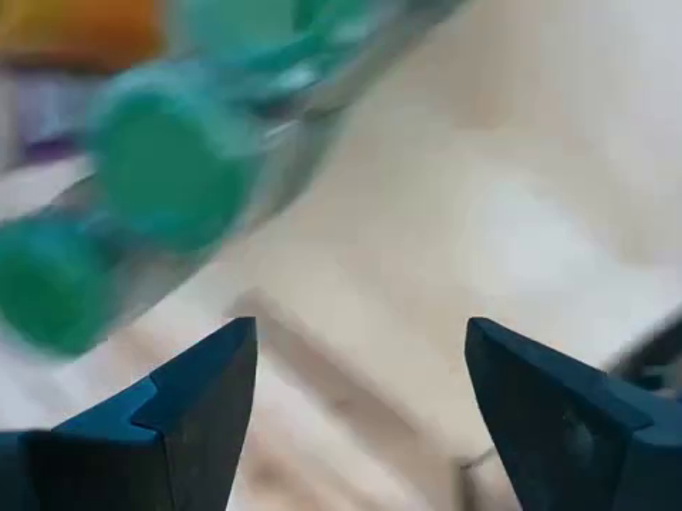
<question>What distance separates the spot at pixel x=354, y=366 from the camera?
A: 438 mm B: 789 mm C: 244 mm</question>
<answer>C</answer>
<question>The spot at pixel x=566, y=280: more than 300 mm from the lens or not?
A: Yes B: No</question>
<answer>B</answer>
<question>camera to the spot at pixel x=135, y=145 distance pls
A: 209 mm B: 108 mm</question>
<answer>B</answer>
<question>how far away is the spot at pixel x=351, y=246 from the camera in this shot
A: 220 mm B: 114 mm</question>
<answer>A</answer>
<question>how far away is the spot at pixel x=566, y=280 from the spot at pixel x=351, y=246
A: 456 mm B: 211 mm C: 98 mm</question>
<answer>C</answer>
